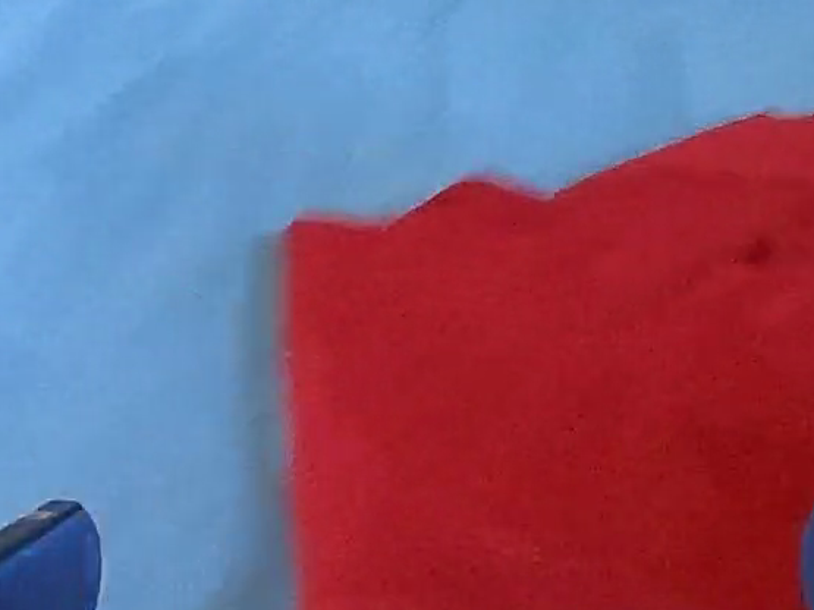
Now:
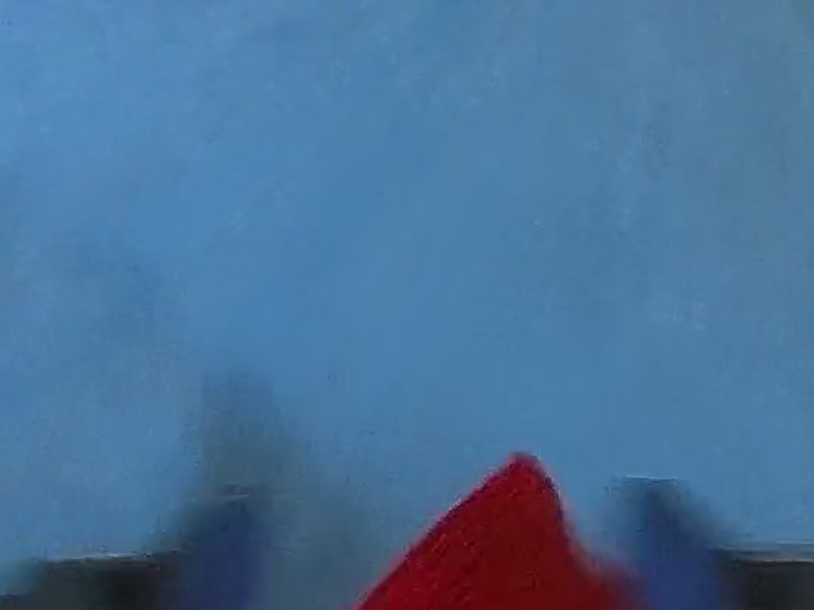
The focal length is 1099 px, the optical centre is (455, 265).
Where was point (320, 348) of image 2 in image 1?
out of view
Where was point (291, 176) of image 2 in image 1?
out of view
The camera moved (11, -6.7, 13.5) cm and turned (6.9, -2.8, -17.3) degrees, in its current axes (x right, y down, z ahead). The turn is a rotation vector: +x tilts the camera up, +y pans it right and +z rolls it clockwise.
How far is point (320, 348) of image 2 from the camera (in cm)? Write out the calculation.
In image 1: out of view, so can't triangulate
Depth ≈ 30.3 cm
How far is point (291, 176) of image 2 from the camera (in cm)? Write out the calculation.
In image 1: out of view, so can't triangulate
Depth ≈ 36.5 cm
